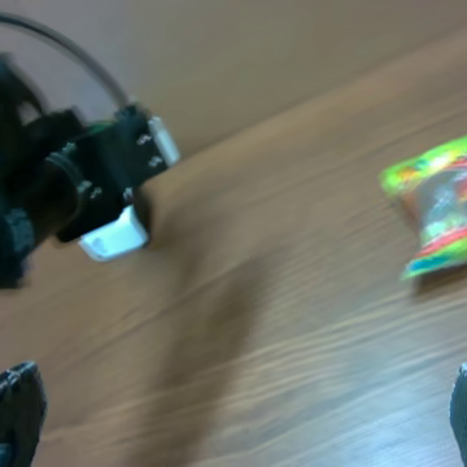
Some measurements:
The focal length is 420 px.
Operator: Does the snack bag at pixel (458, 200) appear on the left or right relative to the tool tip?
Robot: Right
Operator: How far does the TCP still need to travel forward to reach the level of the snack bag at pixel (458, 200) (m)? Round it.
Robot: 0.30 meters
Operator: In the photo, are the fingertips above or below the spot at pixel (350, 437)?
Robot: Above
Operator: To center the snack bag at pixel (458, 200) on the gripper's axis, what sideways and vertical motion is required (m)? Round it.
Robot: Right: 0.20 meters, down: 0.06 meters
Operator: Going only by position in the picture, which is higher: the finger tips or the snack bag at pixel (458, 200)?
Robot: The snack bag at pixel (458, 200)
